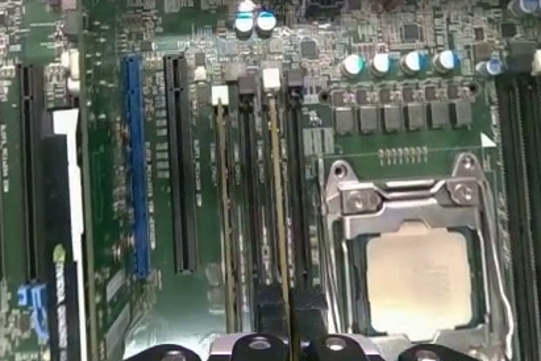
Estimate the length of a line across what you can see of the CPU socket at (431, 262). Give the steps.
True span ≈ 7.5 cm
Endpoints: (327, 269), (500, 258)
Span in pixels = √((500 − 327)² + (269 − 258)²) = 173 px
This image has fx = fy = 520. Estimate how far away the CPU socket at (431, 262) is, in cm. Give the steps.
Depth = focal length × true span / span in pixels = 520 × 7.5 / 173 = 22.5 cm
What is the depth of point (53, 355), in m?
0.148
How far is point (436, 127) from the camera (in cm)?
22.4
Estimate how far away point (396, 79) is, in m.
0.228
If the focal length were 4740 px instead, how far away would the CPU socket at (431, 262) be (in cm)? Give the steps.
Depth = focal length × true span / span in pixels = 4740 × 7.5 / 173 = 205.5 cm
